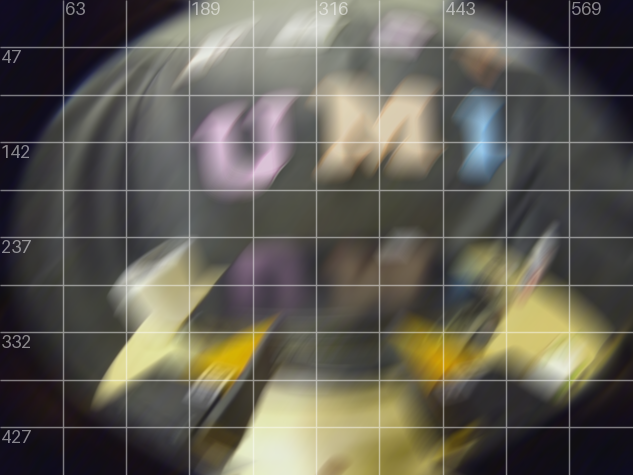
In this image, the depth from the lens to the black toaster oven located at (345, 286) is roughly 23 cm.
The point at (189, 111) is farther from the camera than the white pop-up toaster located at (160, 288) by 16 cm.
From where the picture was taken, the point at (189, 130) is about 54 cm away.
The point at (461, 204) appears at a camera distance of 60 cm.
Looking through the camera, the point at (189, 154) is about 57 cm away.
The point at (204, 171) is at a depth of 59 cm.
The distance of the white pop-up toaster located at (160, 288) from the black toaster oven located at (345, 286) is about 39 cm.
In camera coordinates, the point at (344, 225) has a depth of 65 cm.
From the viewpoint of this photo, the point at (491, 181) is 56 cm away.
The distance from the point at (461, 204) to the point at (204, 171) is 85 cm.
